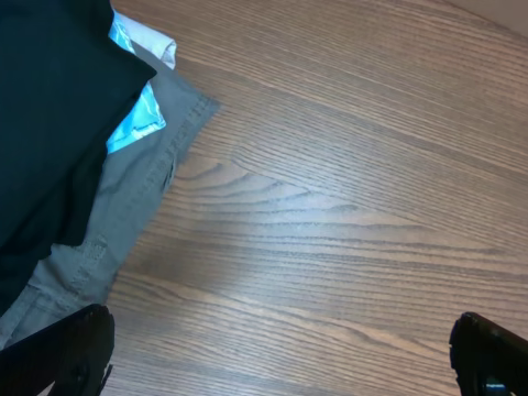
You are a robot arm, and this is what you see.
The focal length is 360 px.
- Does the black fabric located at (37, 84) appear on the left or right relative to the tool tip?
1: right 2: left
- 2
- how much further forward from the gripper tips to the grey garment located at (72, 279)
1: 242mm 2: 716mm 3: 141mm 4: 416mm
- 3
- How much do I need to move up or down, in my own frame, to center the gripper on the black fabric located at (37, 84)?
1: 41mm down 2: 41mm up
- 2
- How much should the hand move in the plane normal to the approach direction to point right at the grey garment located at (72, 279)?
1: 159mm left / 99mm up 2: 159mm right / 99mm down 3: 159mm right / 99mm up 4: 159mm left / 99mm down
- 4
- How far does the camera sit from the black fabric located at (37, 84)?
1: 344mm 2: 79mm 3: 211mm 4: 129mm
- 3
